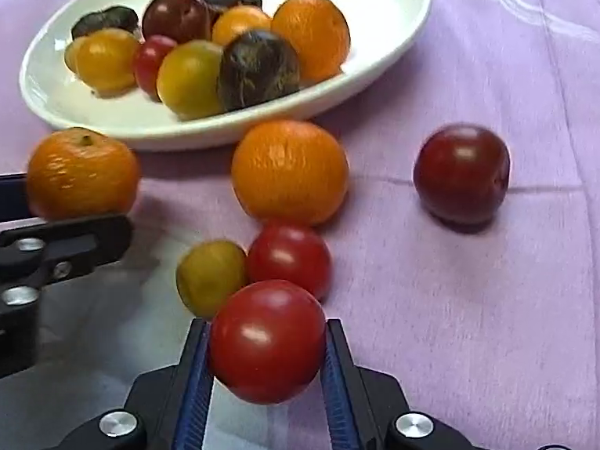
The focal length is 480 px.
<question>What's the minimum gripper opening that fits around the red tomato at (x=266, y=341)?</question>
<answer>Approximately 0.027 meters.</answer>
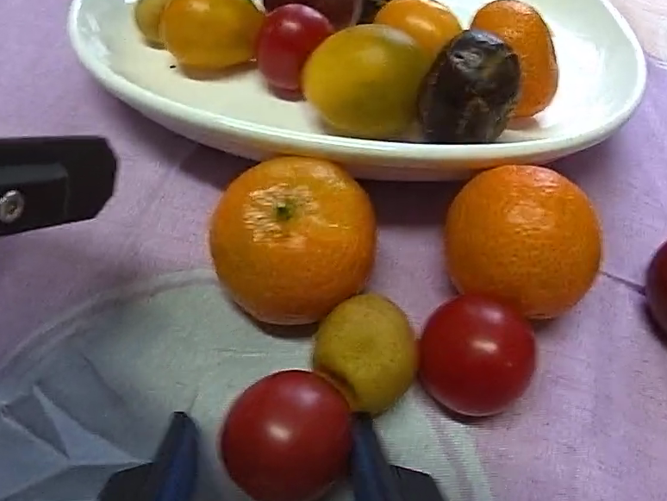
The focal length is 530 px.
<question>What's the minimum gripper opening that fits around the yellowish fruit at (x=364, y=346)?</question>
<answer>Approximately 0.025 meters.</answer>
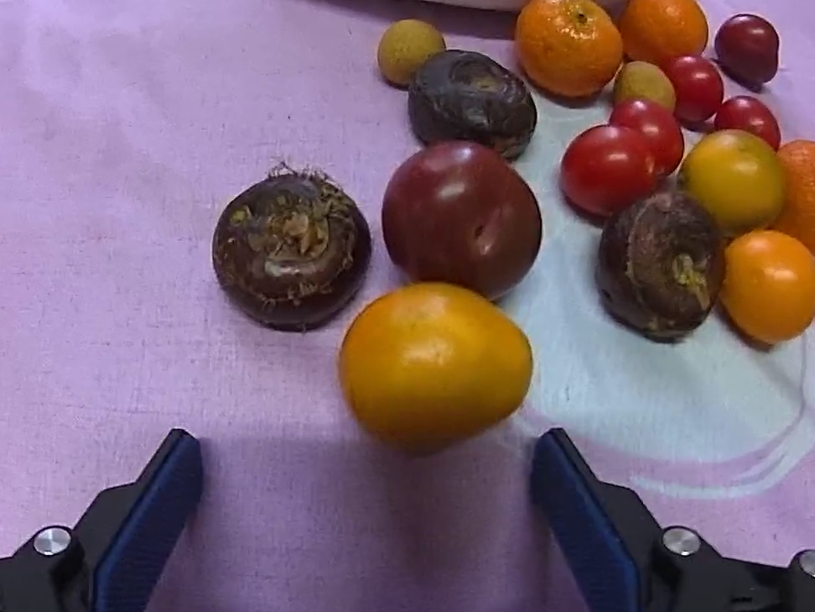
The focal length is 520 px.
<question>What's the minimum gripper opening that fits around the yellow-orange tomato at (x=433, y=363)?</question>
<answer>Approximately 0.038 meters.</answer>
